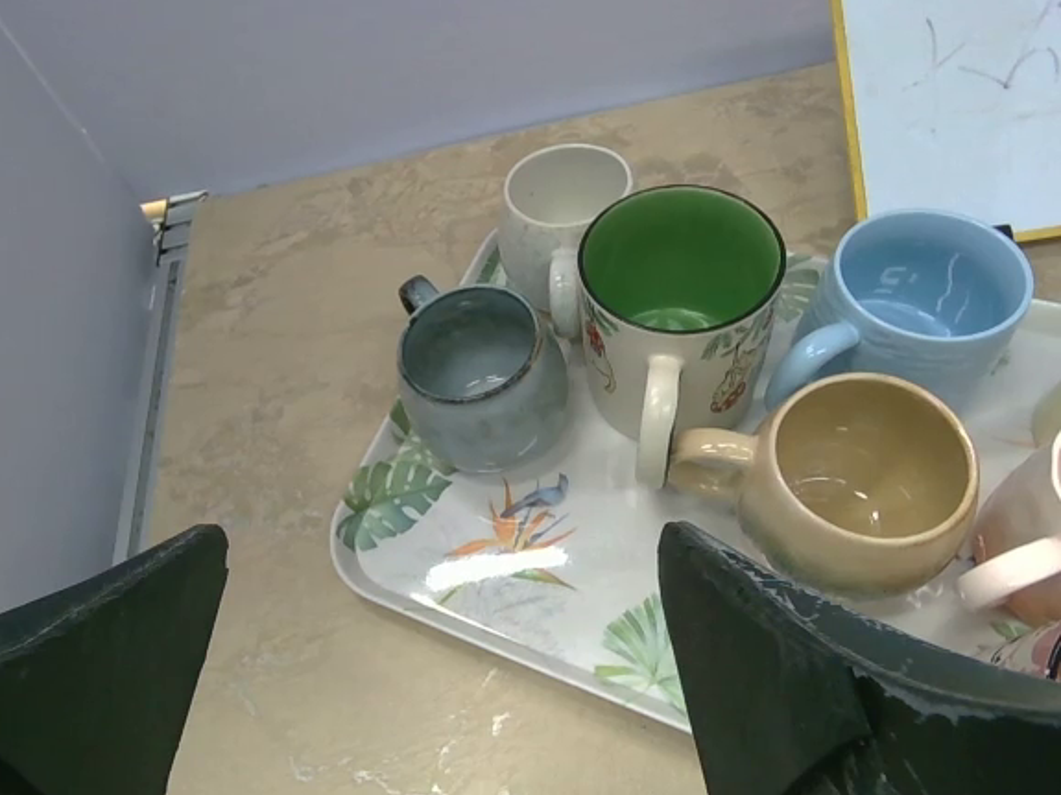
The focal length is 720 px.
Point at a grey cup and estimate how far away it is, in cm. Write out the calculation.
Position in the image: (480, 362)
Edges: (482, 286), (482, 471)
Apparent size = 471 - 286 = 185 px
Real size ≈ 10.5 cm
Distance from the camera = focal length · real size / apparent size = 720 · 10.5 / 185 = 40.9 cm
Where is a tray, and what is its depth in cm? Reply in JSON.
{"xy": [550, 587], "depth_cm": 39.9}
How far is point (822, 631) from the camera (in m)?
0.09
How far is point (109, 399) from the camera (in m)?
0.55
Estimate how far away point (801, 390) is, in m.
0.33
